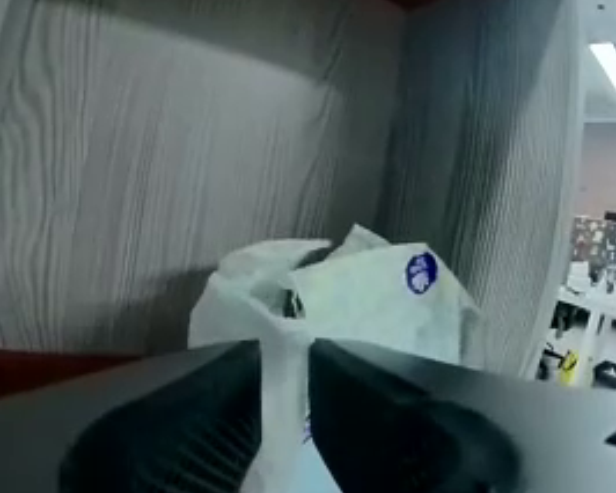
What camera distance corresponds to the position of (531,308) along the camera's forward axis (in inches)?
6.76

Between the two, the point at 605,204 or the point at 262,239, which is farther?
the point at 605,204

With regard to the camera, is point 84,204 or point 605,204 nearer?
point 84,204

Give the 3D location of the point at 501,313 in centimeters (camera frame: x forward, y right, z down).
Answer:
(18.5, 10.6, 4.0)

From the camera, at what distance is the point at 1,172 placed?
0.423 feet

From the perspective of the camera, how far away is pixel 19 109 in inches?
4.96

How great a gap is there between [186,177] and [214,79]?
58mm

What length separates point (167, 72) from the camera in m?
0.16

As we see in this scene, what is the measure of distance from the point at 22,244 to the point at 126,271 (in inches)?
2.20

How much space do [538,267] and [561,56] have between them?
11.4 centimetres

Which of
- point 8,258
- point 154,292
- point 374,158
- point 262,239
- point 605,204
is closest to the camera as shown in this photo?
point 8,258

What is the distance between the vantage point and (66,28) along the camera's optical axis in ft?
0.41

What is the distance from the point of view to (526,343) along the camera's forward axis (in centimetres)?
17.6

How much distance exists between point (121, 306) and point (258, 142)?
0.405ft

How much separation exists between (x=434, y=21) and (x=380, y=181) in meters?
0.13

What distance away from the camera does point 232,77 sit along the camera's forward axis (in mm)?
181

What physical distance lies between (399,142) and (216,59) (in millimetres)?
146

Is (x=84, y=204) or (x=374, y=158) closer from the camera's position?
(x=84, y=204)

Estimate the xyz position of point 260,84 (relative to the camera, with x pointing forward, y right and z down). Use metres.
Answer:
(0.191, -0.028, -0.096)

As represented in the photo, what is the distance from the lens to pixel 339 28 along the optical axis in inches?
8.22

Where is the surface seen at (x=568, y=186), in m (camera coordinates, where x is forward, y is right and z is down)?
(0.156, 0.134, -0.024)

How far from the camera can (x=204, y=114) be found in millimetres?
178

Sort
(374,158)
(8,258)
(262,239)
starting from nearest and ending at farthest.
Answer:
1. (8,258)
2. (262,239)
3. (374,158)
